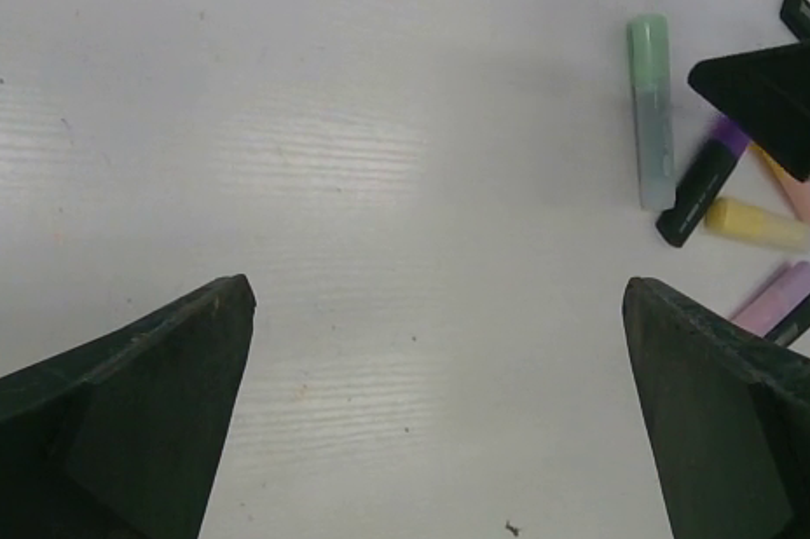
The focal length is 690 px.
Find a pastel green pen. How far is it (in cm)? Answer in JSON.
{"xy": [646, 30], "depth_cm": 40.5}
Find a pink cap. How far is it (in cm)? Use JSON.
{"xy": [760, 318], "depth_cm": 47.3}
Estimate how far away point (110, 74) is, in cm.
26.2
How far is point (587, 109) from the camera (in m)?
0.397
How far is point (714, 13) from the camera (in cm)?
46.0
